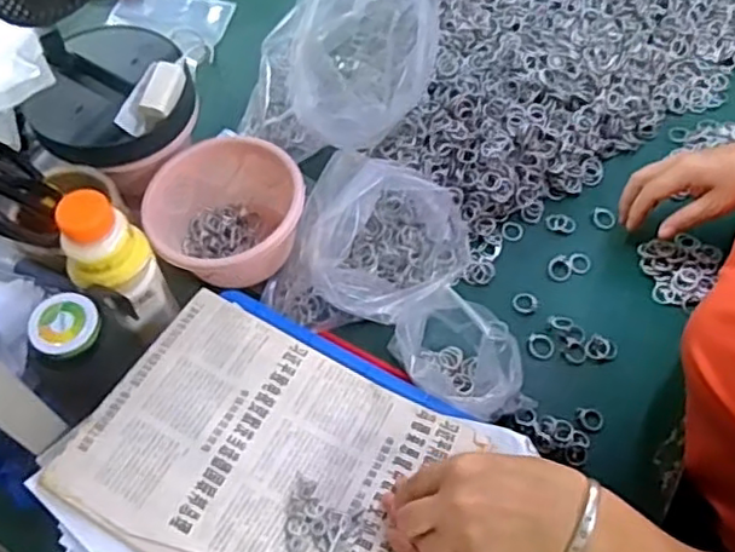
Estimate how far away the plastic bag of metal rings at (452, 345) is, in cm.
63.1
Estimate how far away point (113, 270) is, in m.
0.579
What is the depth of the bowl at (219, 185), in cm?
71.3
